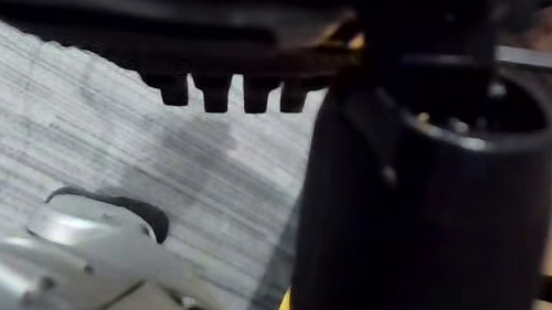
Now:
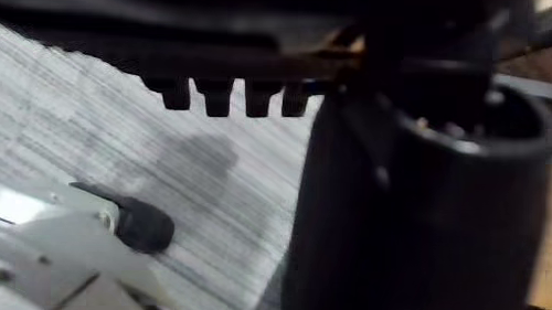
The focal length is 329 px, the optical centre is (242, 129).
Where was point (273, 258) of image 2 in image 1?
[269, 241]
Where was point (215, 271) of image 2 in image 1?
[214, 260]
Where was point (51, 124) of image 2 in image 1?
[32, 130]
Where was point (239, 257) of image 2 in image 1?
[236, 244]
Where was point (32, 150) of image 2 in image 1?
[15, 159]
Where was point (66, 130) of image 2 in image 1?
[48, 135]
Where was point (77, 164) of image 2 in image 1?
[63, 169]
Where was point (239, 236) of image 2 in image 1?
[234, 224]
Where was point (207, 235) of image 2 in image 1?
[202, 226]
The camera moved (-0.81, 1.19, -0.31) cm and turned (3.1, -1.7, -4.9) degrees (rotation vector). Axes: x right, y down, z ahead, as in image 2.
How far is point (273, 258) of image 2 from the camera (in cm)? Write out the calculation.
In image 1: (269, 241)
Lens distortion: small
With the camera's turn undone = (269, 241) rotated by (-3.1, 1.7, 4.9) degrees = (269, 264)
Shift in y = 264 - 258 = 6 px, too small to triangulate
Depth by eye ≈ 65.2 cm
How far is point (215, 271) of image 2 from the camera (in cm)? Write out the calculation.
In image 1: (214, 260)
Lens distortion: small
With the camera's turn undone = (214, 260) rotated by (-3.1, 1.7, 4.9) degrees = (211, 278)
Shift in y = 278 - 271 = 7 px, too small to triangulate
Depth by eye ≈ 61.7 cm
